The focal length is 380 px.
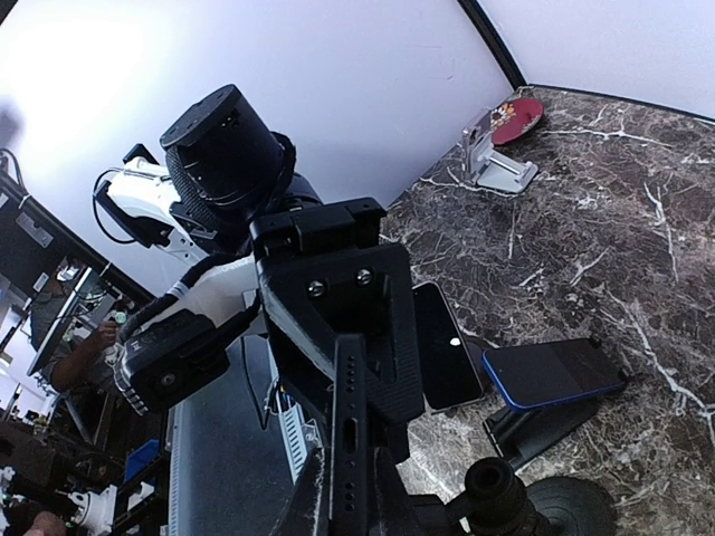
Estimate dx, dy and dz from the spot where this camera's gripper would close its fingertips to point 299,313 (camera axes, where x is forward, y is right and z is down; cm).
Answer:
(5.5, -1.9, -3.5)

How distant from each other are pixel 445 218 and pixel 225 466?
0.618m

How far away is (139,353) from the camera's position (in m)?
0.150

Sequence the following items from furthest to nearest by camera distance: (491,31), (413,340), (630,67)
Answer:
(491,31), (630,67), (413,340)

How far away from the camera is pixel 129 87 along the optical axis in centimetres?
61.9

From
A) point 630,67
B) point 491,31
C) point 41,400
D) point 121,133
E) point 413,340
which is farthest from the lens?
point 41,400

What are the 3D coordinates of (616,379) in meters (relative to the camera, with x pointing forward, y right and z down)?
(0.295, 0.258, 0.105)

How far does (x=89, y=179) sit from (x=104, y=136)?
0.097 meters

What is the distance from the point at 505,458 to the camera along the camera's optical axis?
0.330 meters

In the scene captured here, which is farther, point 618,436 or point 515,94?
point 515,94

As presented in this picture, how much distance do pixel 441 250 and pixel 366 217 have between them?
18.23 inches

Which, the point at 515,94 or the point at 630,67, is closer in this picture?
the point at 630,67

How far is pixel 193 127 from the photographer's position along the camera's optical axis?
0.606 ft

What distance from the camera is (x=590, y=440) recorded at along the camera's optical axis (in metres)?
0.293

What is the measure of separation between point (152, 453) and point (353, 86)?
131.2cm

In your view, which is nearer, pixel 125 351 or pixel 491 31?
pixel 125 351

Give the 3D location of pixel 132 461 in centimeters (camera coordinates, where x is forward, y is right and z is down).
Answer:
(118.8, -82.6, 74.1)

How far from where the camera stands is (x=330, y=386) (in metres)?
0.178

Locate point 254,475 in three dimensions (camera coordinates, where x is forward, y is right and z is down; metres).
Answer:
(0.569, -0.156, 0.346)

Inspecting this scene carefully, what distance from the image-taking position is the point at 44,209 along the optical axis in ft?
2.163

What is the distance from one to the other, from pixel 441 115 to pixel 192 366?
822 mm

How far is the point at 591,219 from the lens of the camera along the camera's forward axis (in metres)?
0.445

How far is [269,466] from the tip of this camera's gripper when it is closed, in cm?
55.1

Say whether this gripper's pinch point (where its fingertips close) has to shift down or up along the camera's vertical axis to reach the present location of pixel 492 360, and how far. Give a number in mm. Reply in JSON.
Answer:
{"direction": "down", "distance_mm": 25}

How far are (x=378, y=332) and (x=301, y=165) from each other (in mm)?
682

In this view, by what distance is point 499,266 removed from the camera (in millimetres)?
515

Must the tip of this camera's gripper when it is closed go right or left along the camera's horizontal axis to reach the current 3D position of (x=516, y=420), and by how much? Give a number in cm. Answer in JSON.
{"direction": "right", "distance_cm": 16.5}
